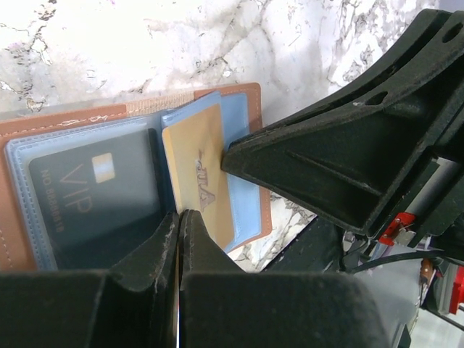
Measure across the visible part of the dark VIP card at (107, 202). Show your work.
Real size ≈ 5.2 cm
Edges: (44, 219), (160, 189)
Apparent size = √((160 - 44)² + (219 - 189)²) = 120 px
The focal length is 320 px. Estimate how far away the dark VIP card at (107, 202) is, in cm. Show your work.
Distance from the camera = focal length × real size / apparent size = 320 × 5.2 / 120 = 13.9 cm
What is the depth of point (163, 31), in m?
0.147
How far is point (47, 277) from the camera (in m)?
0.033
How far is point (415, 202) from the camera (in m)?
0.139
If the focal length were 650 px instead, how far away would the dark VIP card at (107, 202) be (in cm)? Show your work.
Distance from the camera = focal length × real size / apparent size = 650 × 5.2 / 120 = 28.2 cm
